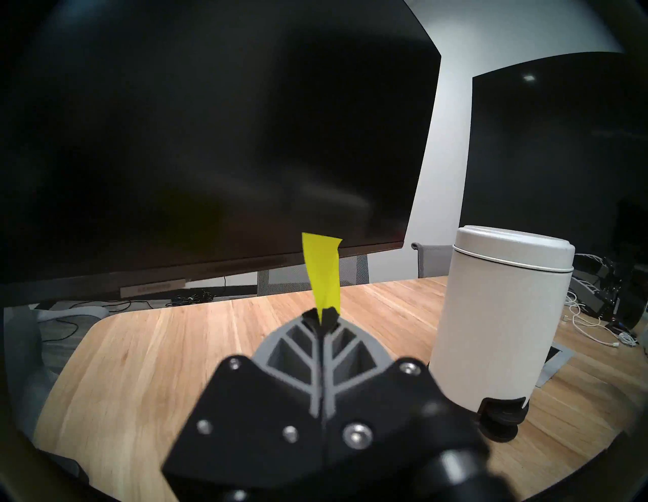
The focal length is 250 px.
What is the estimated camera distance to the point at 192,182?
15.9cm

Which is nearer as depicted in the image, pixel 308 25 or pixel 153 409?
pixel 308 25

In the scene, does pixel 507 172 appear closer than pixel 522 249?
No

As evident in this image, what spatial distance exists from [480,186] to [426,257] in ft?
1.99

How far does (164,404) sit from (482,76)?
1928mm

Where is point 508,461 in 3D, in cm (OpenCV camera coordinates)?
(23.3, 26.5, 22.8)

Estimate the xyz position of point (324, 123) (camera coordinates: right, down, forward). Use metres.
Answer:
(0.003, -0.122, 0.231)

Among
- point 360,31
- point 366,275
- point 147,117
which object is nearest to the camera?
point 147,117

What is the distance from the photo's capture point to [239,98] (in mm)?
165

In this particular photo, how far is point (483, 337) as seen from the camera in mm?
295

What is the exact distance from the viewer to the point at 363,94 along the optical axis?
0.845 ft

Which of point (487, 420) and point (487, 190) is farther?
point (487, 190)

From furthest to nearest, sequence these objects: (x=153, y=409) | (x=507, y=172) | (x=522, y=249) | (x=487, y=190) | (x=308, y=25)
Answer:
(x=487, y=190)
(x=507, y=172)
(x=153, y=409)
(x=522, y=249)
(x=308, y=25)

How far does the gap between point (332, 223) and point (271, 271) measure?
71.2 centimetres

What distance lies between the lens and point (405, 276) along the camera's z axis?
2.04 metres

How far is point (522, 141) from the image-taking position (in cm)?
108.0

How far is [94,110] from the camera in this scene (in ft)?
0.34

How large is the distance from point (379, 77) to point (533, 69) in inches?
55.02

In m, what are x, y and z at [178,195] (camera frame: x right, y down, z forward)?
(-0.095, -0.036, 0.155)

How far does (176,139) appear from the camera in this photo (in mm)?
144

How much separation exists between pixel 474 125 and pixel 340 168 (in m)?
1.51

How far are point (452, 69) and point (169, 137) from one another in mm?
2121

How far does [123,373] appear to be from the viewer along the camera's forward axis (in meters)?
0.33
